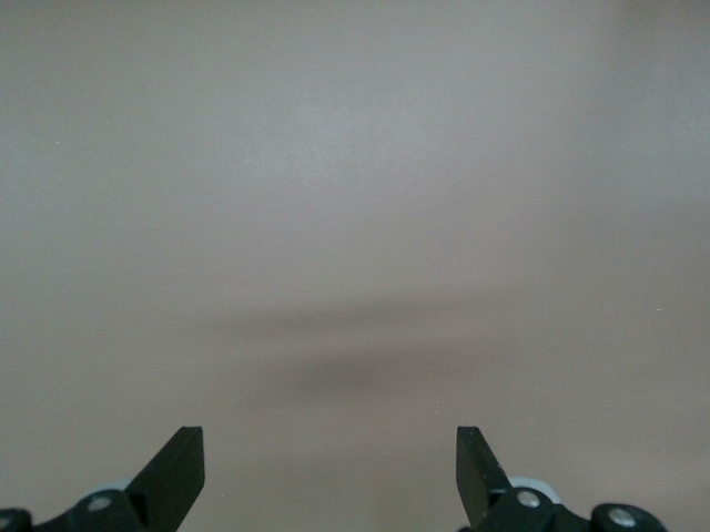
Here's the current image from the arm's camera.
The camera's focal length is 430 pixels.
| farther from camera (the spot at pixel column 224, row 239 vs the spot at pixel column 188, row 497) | the spot at pixel column 224, row 239 |
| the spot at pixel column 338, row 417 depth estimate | 62 cm |
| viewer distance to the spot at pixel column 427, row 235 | 58 cm |
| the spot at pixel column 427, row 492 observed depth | 64 cm |
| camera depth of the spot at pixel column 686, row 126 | 56 cm |
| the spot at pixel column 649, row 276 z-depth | 60 cm |
